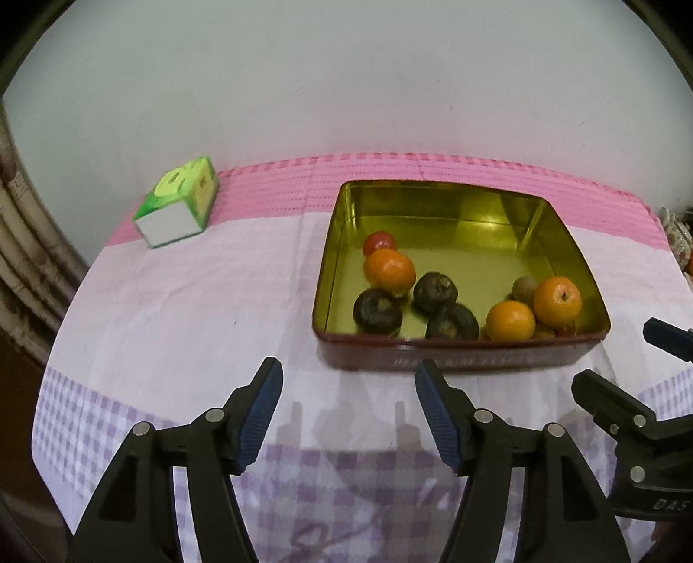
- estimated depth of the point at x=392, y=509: 13.1 cm
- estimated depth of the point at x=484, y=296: 22.2 cm
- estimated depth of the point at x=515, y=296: 20.9 cm
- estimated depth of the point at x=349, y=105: 33.2 cm
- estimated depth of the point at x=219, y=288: 25.2 cm
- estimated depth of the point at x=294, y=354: 20.5 cm
